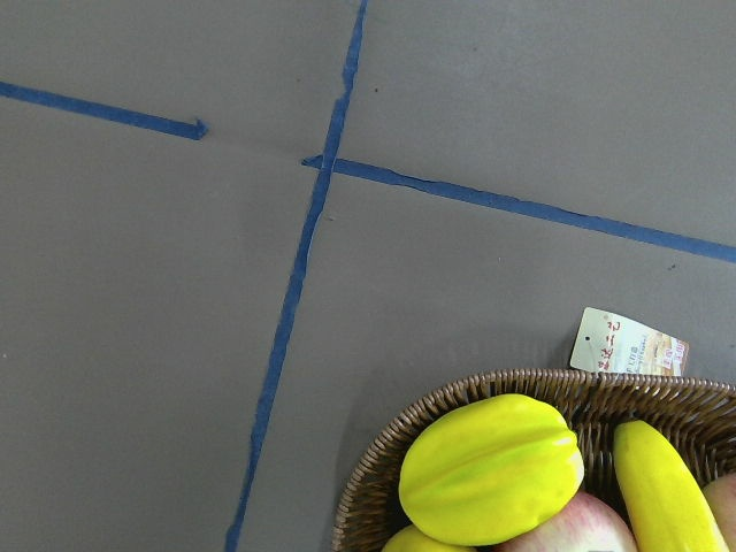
The surface at (501, 331) has a depth from the camera of 36 cm.
Seen from the camera, the surface at (628, 215) lies at a depth of 36 cm.
The depth of the surface at (446, 452) is 29 cm.
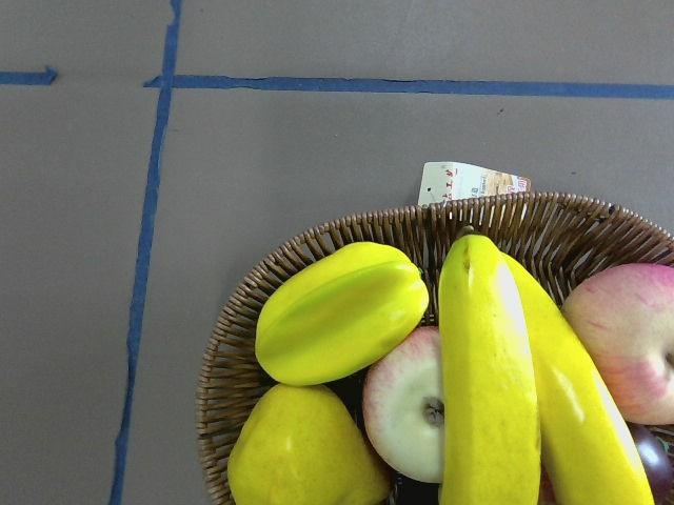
The surface at (25, 261) has a depth from the camera of 35 cm.
Seen from the camera, the surface at (70, 220) lies at a depth of 35 cm.
The depth of the surface at (442, 142) is 34 cm.
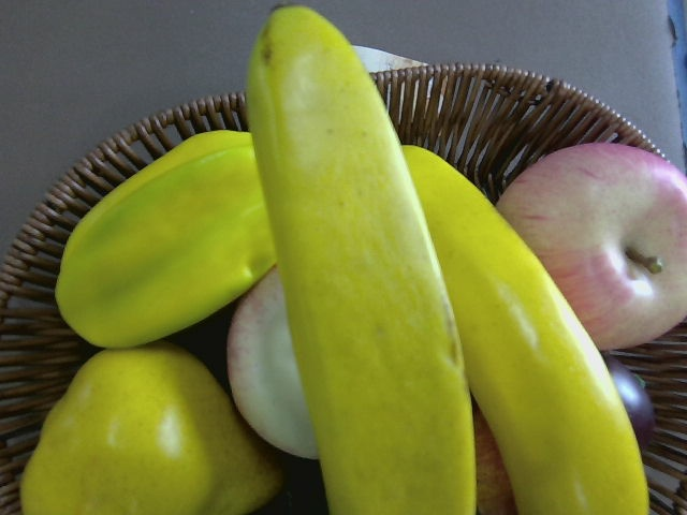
The surface at (142, 371) has a depth from the camera of 17 cm.
Seen from the camera, the surface at (155, 289) lies at a depth of 17 cm.
The depth of the surface at (368, 290) is 10 cm.
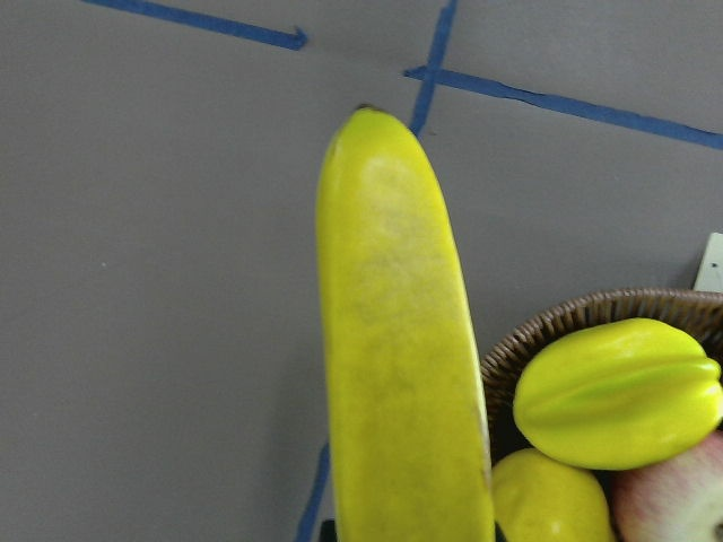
The surface at (384, 387) has a depth from the camera of 11 cm.
Seen from the camera, the surface at (456, 244) lies at a depth of 34 cm.
The depth of the surface at (7, 388) is 36 cm.
